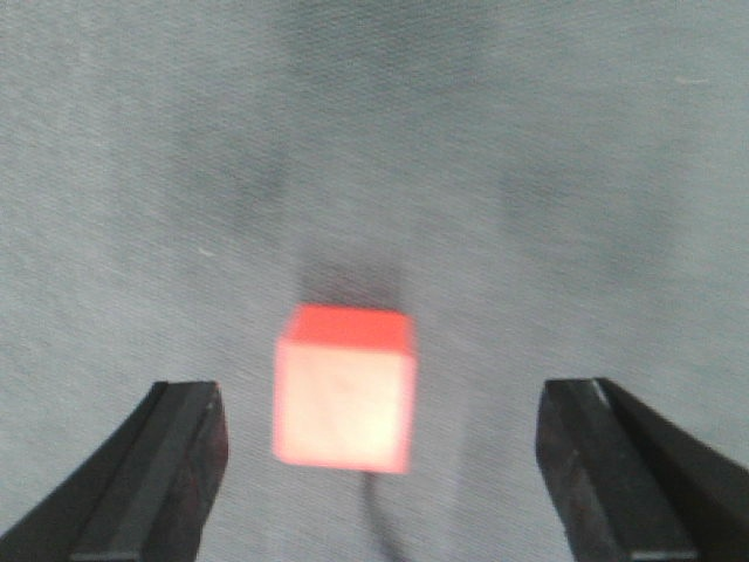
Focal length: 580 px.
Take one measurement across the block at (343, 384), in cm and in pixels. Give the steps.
True size ≈ 4.7 cm
Edges: (337, 468), (350, 306)
Size in the image = √((350 − 337)² + (468 − 306)²) = 163 px
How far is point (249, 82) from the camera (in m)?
0.165
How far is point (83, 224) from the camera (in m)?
0.175
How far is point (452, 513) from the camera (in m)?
0.196
